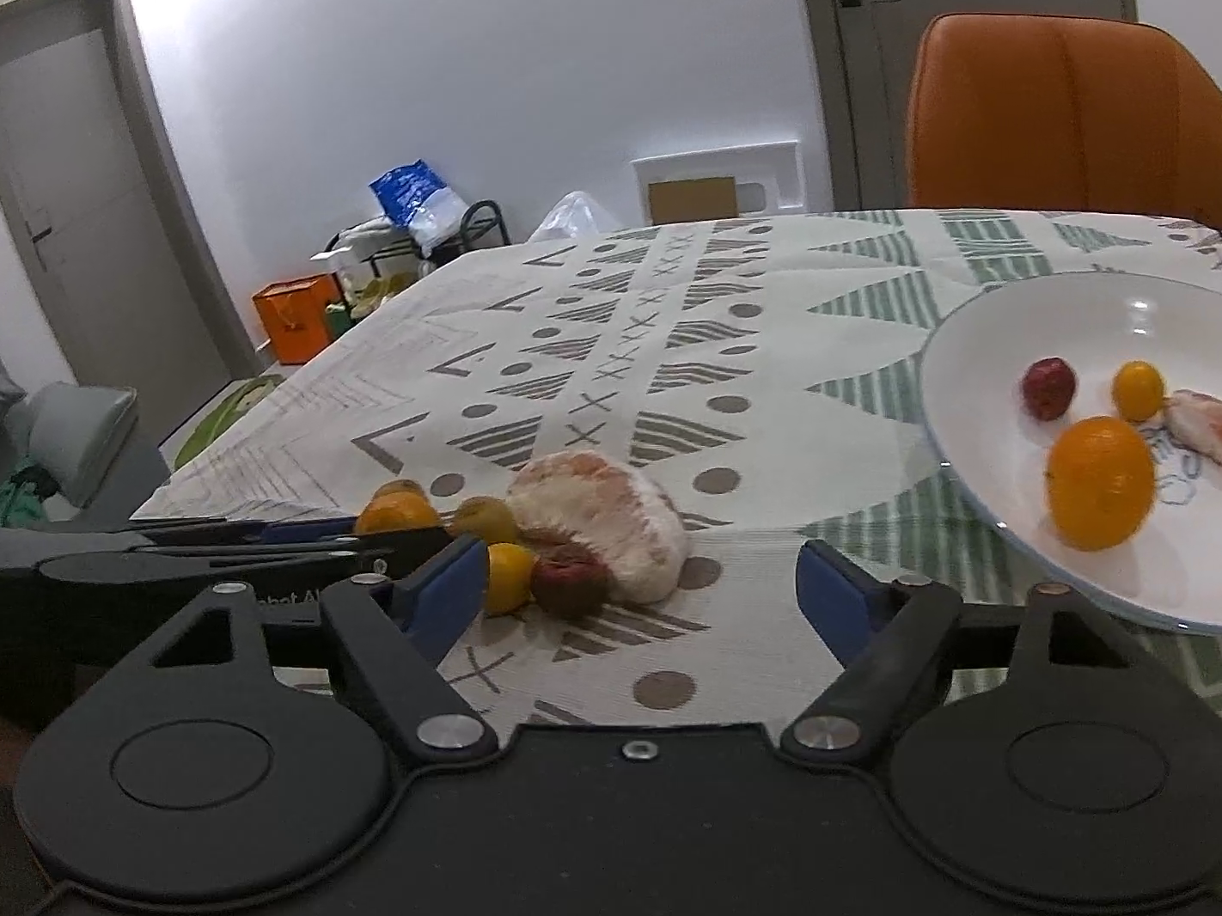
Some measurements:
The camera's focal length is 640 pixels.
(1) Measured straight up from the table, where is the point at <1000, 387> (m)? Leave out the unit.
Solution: 0.015
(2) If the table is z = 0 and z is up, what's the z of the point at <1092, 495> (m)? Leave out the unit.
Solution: 0.031
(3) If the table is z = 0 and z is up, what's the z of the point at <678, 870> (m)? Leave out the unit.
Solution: 0.115
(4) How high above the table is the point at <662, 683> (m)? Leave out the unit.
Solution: 0.000
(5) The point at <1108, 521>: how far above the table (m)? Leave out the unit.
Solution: 0.024
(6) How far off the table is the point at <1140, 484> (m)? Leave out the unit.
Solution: 0.033
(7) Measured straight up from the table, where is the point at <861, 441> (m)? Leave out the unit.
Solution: 0.000
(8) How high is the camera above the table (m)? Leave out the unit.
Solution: 0.167
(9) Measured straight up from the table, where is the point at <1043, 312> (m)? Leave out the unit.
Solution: 0.028
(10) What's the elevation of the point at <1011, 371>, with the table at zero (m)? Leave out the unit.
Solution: 0.016
